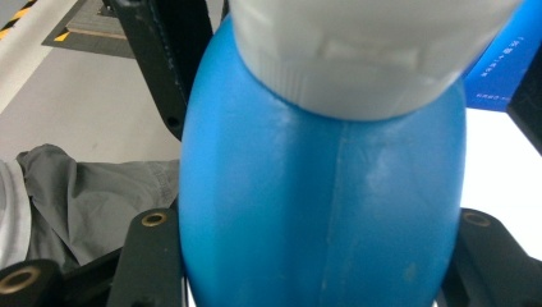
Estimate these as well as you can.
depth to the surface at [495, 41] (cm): 27.8
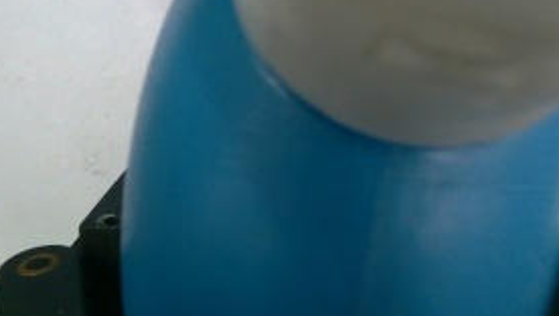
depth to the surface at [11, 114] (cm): 21.7
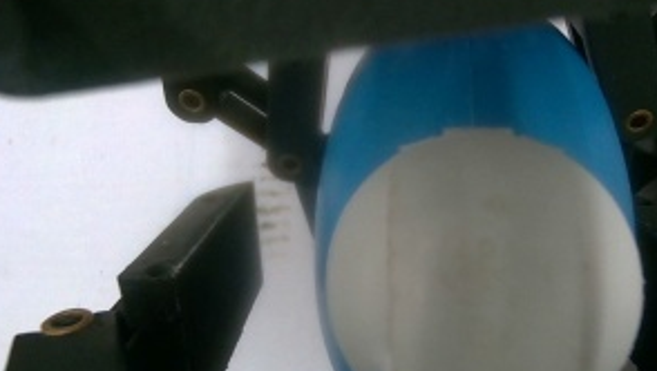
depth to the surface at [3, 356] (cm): 39.5
